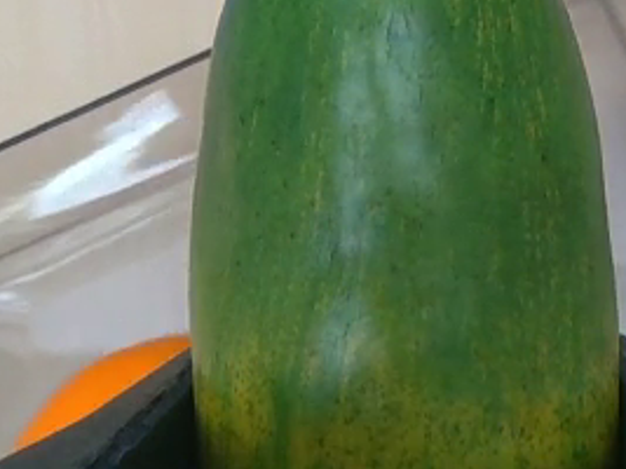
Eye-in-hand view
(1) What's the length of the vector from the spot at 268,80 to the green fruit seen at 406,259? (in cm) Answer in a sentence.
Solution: That's roughly 2.6 cm.
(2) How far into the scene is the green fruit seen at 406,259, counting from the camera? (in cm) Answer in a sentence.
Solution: The depth is 9.7 cm.
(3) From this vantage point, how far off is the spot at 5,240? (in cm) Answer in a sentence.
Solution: It's roughly 28.7 cm from the lens.
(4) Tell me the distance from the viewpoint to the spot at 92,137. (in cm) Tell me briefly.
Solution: Looks like 28.6 cm.
